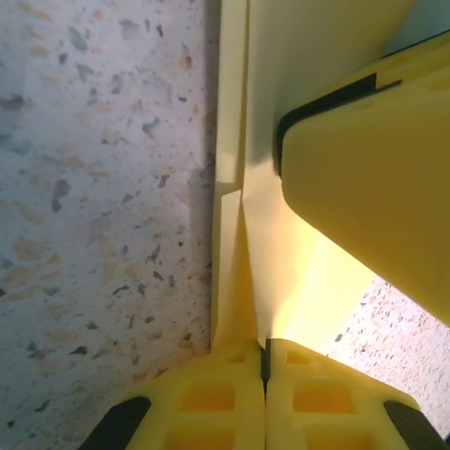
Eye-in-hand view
For the arm to point straight at the paper seen at (300, 44), its up/down shift in the gripper's own frame is 0.072 m up.
Along the gripper's pointing direction, the paper seen at (300, 44) lies ahead of the fingertips by 0.017 m.
The side-to-side move that centers the gripper on the paper seen at (300, 44) is 0.006 m to the right.
